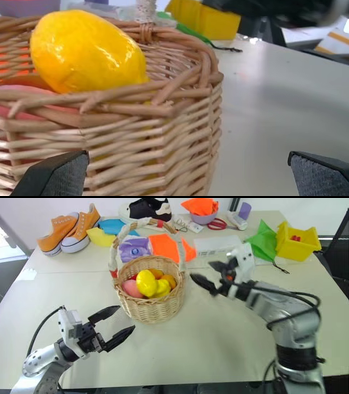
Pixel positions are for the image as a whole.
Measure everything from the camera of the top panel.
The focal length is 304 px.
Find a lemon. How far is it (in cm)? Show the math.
Pixel: (86, 49)
Edge pixels: (31, 54), (138, 45)
Size in the image = sqrt((138 - 31)^2 + (54 - 45)^2) = 107 px
Actual size: about 6.2 cm
Depth = focal length * actual size / size in the image = 304 * 6.2 / 107 = 17.6 cm
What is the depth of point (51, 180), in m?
0.074
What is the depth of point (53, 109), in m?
0.121
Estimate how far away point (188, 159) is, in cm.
16.9
